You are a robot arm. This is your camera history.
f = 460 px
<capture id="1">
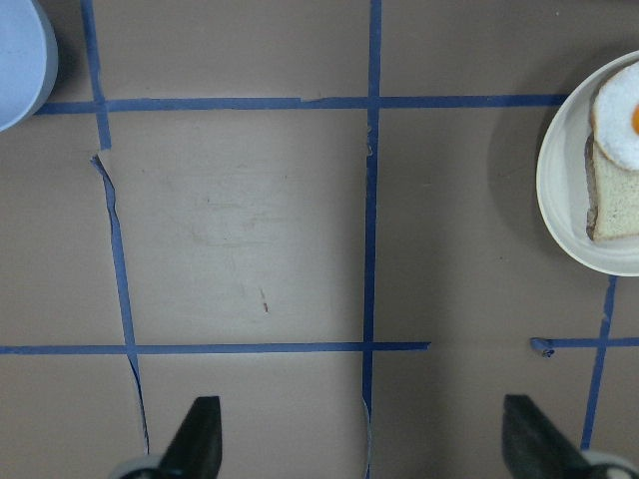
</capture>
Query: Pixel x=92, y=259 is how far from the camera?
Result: It's about 44.2 centimeters away.
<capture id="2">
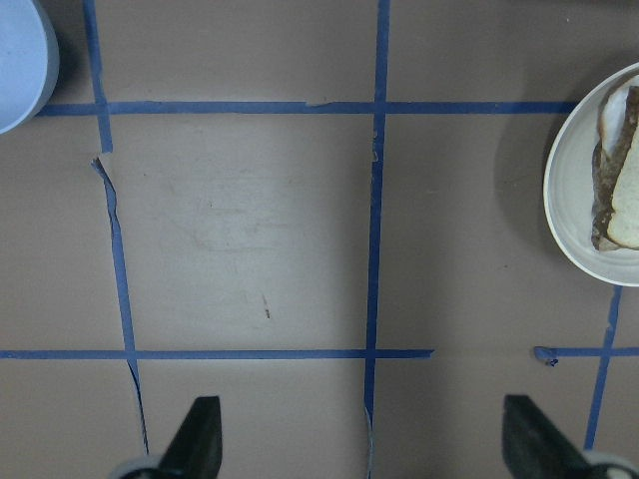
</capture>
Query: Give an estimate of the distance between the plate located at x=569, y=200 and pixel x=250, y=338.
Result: Around 32.5 centimeters.
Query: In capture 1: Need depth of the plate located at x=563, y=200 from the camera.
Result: The camera is 42.0 centimeters from the plate located at x=563, y=200.
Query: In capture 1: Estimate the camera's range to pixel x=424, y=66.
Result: Roughly 39.8 centimeters from the viewpoint.
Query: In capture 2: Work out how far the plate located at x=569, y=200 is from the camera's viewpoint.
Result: It's roughly 41.4 centimeters from the lens.
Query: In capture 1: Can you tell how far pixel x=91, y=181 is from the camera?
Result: Close to 42.2 centimeters.
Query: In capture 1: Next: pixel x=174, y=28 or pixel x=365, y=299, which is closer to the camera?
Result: Pixel x=174, y=28, it seems.
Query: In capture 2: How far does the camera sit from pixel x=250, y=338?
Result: That's 45.9 centimeters.
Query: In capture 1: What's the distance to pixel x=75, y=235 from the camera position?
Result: It's about 43.5 centimeters away.
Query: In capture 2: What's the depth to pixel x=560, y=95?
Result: About 39.9 centimeters.
